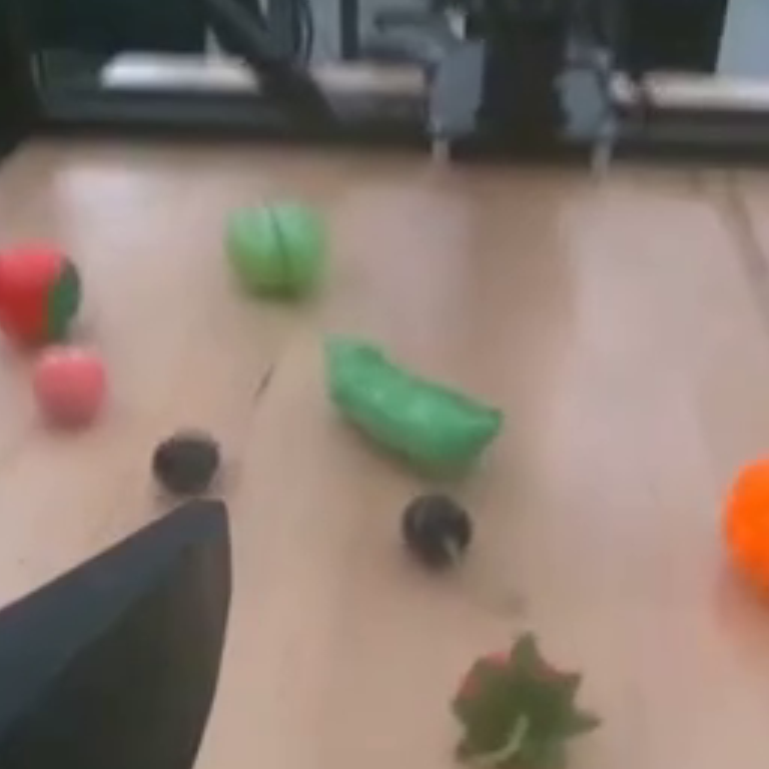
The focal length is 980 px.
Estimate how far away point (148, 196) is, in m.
0.612
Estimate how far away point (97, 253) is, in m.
0.545
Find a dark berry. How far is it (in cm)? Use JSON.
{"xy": [437, 530], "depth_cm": 33.9}
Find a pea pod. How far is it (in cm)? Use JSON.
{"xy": [431, 425], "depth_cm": 37.5}
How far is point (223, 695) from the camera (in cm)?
29.9
